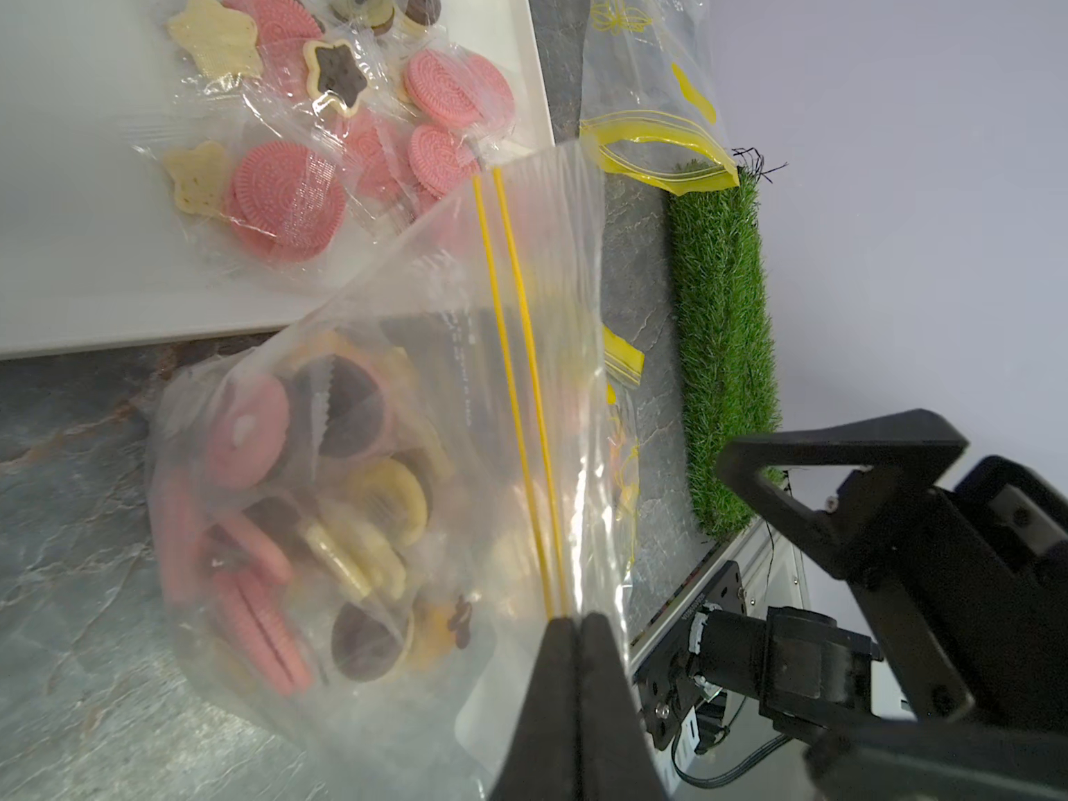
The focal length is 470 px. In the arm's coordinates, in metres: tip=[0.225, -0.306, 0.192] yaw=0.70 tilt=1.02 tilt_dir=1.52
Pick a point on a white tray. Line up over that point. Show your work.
White tray: pixel (39, 186)
Spot straight below the gripper: (276, 557)
Gap right in the image ≈ -0.090 m
Gap up in the image ≈ 0.124 m
Image right, in the arm's axes = (cos(yaw), sin(yaw)) = (cos(0.70), sin(0.70)) = (0.765, 0.644)
Image up, in the arm's axes = (-sin(yaw), cos(yaw)) = (-0.644, 0.765)
Move = gap right × image right + gap up × image up = -0.090 × (0.765, 0.644) + 0.124 × (-0.644, 0.765) = (-0.149, 0.037) m
Target = tip + move = (0.225, -0.306) + (-0.149, 0.037) = (0.076, -0.269) m
Distance to move = √((-0.149)² + 0.037²) = 0.154 m
Lined up before the move (within 0.02 m)? 0.154 ≥ 0.02, so no
